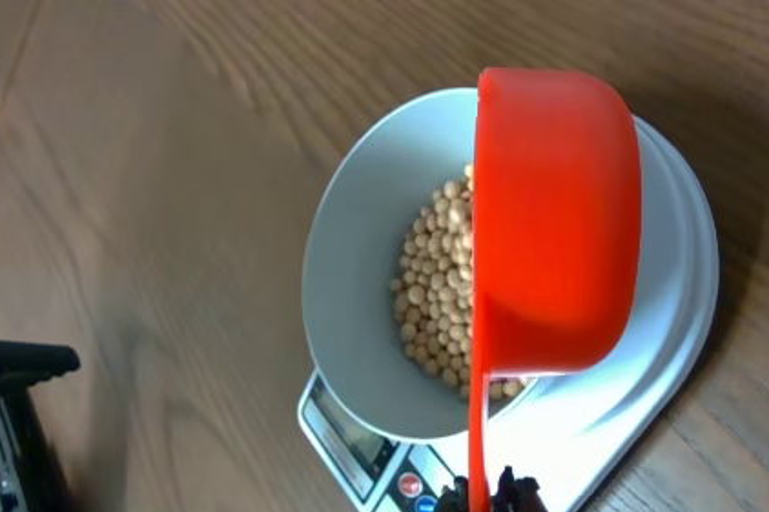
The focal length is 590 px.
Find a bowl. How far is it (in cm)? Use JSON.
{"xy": [410, 153], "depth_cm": 22.6}
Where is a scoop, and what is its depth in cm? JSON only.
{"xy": [556, 148], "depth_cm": 9.6}
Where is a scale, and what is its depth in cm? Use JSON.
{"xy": [560, 438], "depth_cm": 21.6}
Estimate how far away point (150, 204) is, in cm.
47.6
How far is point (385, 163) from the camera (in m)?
0.227
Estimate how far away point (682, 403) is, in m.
0.225
